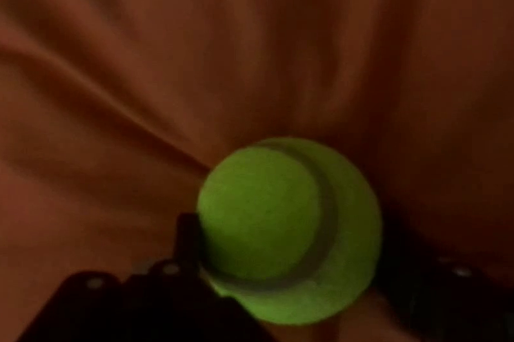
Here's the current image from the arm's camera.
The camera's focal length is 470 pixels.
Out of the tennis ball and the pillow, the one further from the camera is the pillow.
